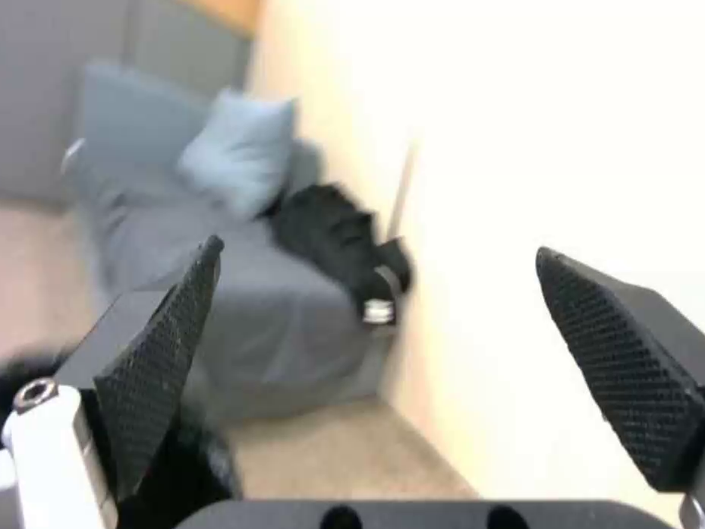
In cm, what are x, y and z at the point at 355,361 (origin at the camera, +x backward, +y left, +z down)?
(-109.4, -0.9, 21.4)

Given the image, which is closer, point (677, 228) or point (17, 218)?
point (677, 228)

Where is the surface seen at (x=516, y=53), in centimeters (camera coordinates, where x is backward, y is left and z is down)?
(-98.9, -43.8, -42.3)

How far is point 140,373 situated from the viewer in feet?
0.259

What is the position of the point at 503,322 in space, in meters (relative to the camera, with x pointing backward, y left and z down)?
(-0.985, -0.401, 0.115)

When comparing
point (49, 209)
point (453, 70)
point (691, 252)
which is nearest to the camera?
point (691, 252)

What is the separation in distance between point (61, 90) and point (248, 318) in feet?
4.473

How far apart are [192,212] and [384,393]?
755 mm

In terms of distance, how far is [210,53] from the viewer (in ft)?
6.049

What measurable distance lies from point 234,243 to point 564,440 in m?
0.915

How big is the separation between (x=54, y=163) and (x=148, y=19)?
0.619m

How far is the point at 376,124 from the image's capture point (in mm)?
1341

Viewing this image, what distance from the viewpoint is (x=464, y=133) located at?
1091 millimetres

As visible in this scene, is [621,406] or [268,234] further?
[268,234]

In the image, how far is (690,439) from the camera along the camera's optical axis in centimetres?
7.0

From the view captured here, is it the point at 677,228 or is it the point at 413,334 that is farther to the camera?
the point at 413,334

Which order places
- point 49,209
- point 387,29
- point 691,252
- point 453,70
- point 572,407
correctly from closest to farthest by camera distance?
point 691,252 < point 572,407 < point 453,70 < point 387,29 < point 49,209

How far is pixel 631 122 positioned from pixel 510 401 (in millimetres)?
560

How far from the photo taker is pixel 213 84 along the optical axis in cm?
189.5

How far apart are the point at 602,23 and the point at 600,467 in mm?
755

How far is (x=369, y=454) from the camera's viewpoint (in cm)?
99.9

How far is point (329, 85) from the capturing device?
5.027 feet

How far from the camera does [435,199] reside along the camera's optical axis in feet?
3.778
